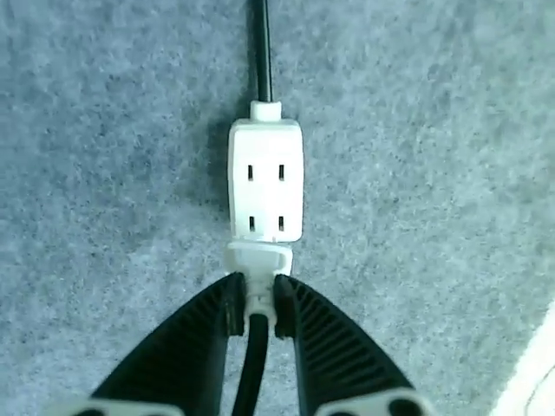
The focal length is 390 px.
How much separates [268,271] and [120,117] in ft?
0.284

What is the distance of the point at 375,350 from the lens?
92 millimetres

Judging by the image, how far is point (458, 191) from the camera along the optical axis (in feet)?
0.583

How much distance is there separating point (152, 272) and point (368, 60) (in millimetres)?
133

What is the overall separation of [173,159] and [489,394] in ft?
0.729

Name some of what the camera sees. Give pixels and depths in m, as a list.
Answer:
- white outlet block (265, 181): 0.146 m
- white two-prong plug (258, 263): 0.134 m

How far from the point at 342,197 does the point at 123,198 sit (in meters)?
0.095

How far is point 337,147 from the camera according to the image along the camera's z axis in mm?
166

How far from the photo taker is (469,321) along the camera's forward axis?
0.208 m

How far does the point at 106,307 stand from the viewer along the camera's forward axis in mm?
190

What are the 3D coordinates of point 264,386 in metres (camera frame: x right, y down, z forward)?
(-0.013, 0.097, 0.215)

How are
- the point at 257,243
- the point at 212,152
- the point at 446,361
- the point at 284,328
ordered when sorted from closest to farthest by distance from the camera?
the point at 284,328, the point at 257,243, the point at 212,152, the point at 446,361

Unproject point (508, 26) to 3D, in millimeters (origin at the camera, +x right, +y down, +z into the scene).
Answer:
(86, -71, 152)

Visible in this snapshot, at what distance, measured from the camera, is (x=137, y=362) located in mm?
86

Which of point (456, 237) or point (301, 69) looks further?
point (456, 237)

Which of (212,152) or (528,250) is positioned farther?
(528,250)

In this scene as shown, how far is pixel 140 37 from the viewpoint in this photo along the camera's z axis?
0.479 ft

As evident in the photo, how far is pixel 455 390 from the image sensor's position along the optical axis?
228 mm
